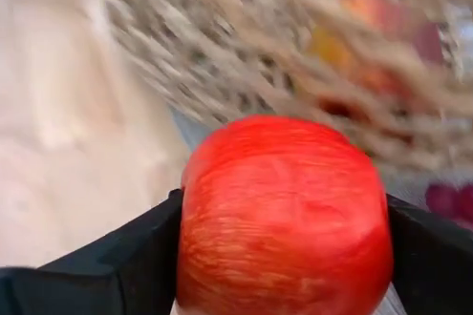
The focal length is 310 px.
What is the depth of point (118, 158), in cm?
17.7
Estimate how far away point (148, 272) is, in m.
0.070
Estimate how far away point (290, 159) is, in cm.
8.1
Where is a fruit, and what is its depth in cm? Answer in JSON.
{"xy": [284, 258], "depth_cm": 6.9}
